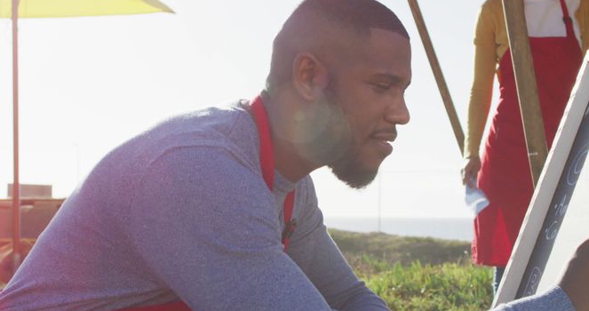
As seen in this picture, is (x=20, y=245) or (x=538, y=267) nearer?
(x=538, y=267)

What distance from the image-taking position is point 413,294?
7.66m

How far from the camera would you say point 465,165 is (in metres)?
3.30

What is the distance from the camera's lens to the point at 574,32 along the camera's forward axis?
3.27 m

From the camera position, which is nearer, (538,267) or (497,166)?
(538,267)

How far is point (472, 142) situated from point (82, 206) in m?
1.97

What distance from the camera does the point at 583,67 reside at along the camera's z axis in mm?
1989

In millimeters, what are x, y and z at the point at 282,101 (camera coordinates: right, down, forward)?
(-25, -112, 1770)

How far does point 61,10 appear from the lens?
27.0 ft

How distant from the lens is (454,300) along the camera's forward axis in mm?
7212

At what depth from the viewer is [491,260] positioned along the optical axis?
3163mm

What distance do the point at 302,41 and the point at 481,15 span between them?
5.71 ft

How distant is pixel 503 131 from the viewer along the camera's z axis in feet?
10.5

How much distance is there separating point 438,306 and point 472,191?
4.03 metres

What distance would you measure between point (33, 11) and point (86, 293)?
7141 millimetres

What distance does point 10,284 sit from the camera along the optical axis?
1.78 meters

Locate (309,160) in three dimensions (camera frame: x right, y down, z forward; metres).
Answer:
(0.03, 0.01, 1.82)

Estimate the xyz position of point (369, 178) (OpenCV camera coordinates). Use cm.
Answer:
(16, 5, 183)

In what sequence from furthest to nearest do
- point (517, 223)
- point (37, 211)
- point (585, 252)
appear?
point (37, 211), point (517, 223), point (585, 252)

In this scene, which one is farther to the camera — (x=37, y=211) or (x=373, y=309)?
(x=37, y=211)

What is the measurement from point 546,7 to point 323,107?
1.92 m

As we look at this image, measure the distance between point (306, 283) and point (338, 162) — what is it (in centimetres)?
40

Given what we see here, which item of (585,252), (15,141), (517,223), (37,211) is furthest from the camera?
(37,211)
